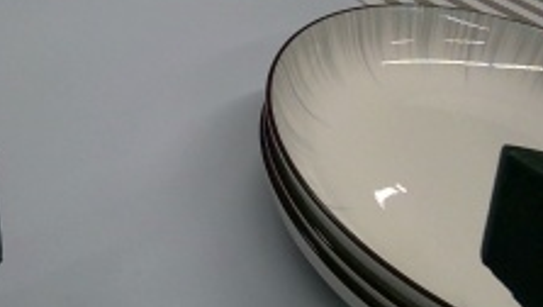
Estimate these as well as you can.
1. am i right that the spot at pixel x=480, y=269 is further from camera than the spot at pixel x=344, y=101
No.
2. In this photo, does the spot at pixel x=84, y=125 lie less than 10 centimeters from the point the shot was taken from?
No.
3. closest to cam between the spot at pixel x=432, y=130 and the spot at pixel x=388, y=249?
The spot at pixel x=388, y=249.
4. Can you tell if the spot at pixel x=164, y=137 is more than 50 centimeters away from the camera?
No.
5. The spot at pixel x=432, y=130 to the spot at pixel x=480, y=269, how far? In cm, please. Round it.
~7 centimeters.
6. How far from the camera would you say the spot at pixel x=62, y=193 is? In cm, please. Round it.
~20 centimeters.
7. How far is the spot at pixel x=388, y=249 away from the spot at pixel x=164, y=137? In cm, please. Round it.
~10 centimeters.
